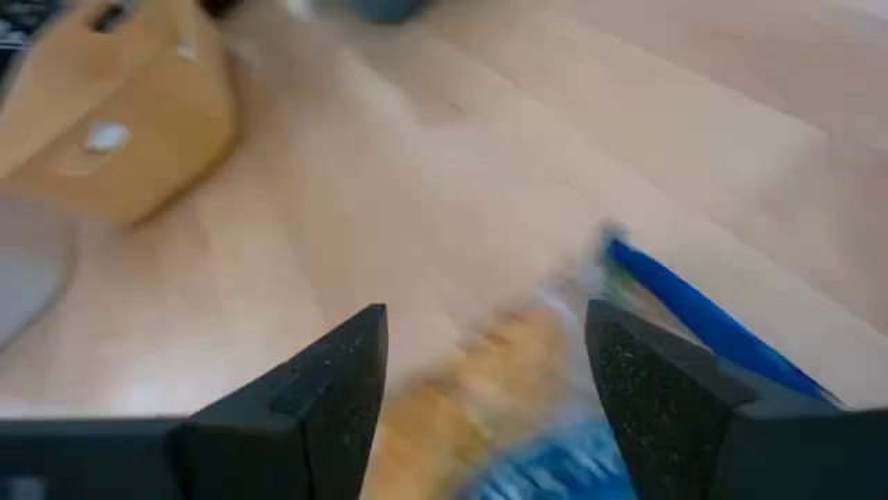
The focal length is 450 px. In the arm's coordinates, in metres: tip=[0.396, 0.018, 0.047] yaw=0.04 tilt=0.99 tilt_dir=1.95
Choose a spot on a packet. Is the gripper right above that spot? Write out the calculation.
Packet: at (557, 389)
Going straight down, the gripper lands at: (547, 380)
Gap right in the picture ≈ 0.003 m
Gap up in the picture ≈ -0.003 m
Picture right, in the arm's axes = (cos(yaw), sin(yaw)) = (cos(0.04), sin(0.04)) = (0.999, 0.040)
Picture up, in the arm's axes = (-sin(yaw), cos(yaw)) = (-0.040, 0.999)
Move = gap right × picture right + gap up × picture up = 0.003 × (0.999, 0.040) + (-0.003) × (-0.040, 0.999) = (0.003, -0.003) m
New position = tip + move = (0.396, 0.018) + (0.003, -0.003) = (0.399, 0.015) m
Length of the move = √(0.003² + (-0.003)²) = 0.004 m
Lined up (within 0.02 m)? 0.004 < 0.02, so yes
